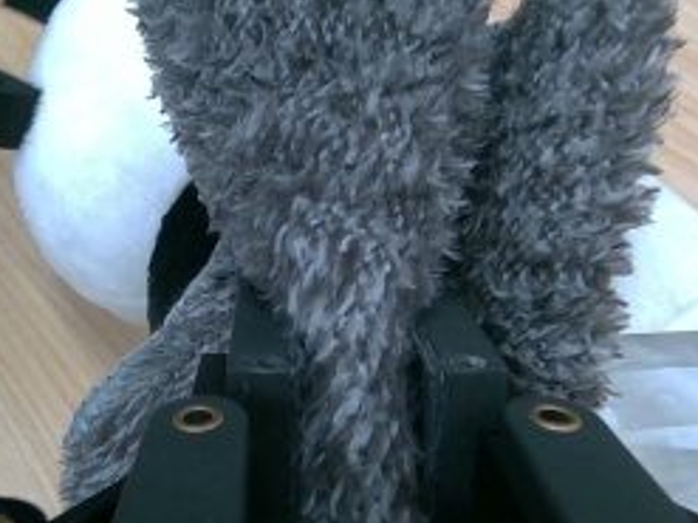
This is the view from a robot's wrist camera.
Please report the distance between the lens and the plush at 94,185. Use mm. Close to 168 millimeters.
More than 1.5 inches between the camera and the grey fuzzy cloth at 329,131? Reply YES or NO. YES
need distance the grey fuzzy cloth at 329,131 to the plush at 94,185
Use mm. About 110 millimeters, straight-line.
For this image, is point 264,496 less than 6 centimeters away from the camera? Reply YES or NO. NO
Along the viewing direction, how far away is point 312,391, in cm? The camera is 7.9 centimeters from point 312,391.
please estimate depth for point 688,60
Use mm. Roughly 300 millimeters.
